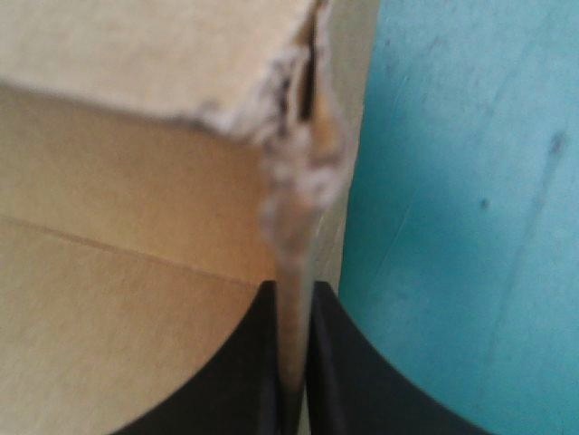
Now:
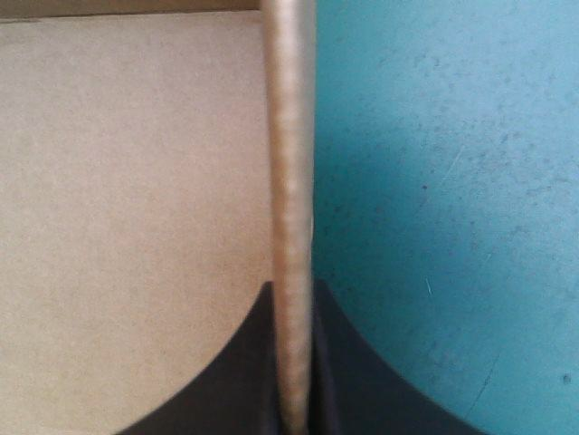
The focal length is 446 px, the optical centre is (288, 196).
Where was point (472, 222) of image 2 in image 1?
[386, 42]
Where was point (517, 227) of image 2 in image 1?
[434, 42]
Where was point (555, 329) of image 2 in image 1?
[473, 151]
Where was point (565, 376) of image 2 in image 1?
[484, 201]
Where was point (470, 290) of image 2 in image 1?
[385, 120]
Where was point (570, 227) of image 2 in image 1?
[491, 34]
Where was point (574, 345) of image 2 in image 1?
[493, 166]
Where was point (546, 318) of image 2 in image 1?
[464, 140]
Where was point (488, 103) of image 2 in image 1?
out of view
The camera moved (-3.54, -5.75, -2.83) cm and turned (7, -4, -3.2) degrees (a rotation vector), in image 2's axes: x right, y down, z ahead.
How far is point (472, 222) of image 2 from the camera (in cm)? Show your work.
In image 1: (386, 42)
Lens distortion: small
Corrected for the turn = (386, 42) rotated by (-7, 4, 3.2) degrees = (422, 105)
Disparity in y = 105 - 222 = -117 px
Pixels from centre = 105 - 196 = -91 px
Depth = (focal length * move down - pixels from centre * move ahead) / disparity = (446 * (-5.75) - (-91) * (-2.83)) / (-117) = (-2564.5 - 257.53) / (-117) = -2822.03 / (-117) = 24.1 cm
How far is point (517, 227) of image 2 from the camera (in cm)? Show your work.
In image 1: (434, 42)
Lens distortion: small
Corrected for the turn = (434, 42) rotated by (-7, 4, 3.2) degrees = (471, 107)
Disparity in y = 107 - 227 = -120 px
Pixels from centre = 107 - 196 = -89 px
Depth = (focal length * move down - pixels from centre * move ahead) / disparity = (446 * (-5.75) - (-89) * (-2.83)) / (-120) = (-2564.5 - 251.87) / (-120) = -2816.37 / (-120) = 23.5 cm
